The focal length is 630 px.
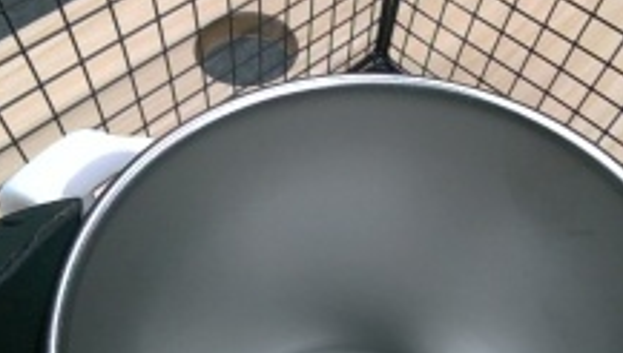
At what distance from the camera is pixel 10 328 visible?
2.91 inches

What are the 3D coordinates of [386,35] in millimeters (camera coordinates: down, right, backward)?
(-64, 34, -286)

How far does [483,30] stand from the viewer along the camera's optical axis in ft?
1.05

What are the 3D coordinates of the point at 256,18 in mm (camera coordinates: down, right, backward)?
(-79, -27, -316)

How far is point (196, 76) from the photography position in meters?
0.30

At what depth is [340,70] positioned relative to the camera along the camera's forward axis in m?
0.30

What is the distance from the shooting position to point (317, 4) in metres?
0.33

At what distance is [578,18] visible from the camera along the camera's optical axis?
1.084ft

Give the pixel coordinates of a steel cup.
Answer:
[383, 328]

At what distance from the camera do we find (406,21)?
32.1 cm

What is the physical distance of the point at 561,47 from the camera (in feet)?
1.04
